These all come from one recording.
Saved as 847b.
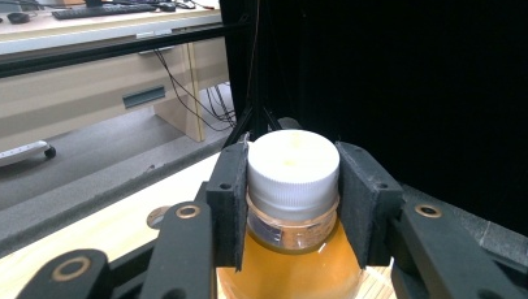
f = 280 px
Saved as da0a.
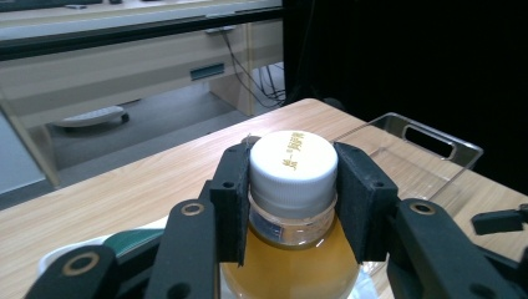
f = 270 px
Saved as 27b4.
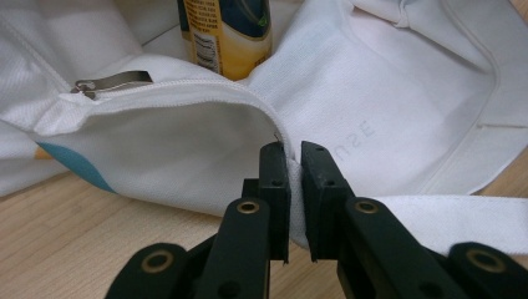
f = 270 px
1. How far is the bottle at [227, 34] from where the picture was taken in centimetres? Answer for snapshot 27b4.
roughly 15.3 cm
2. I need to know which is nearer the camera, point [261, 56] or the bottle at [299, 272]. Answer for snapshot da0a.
the bottle at [299, 272]
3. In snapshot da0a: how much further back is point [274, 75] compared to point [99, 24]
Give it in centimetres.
roughly 81.9 cm
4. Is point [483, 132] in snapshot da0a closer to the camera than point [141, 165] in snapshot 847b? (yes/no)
yes
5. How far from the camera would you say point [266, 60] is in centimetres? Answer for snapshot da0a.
roughly 175.9 cm
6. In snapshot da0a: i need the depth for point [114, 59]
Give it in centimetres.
roughly 125.9 cm
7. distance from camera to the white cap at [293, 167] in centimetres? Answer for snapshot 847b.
roughly 8.8 cm
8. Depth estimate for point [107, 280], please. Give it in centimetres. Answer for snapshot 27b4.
roughly 13.0 cm
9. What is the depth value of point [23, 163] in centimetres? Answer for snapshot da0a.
roughly 119.7 cm
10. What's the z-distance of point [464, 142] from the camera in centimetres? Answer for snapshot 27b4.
roughly 16.3 cm
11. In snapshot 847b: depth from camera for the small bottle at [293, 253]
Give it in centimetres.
roughly 9.0 cm
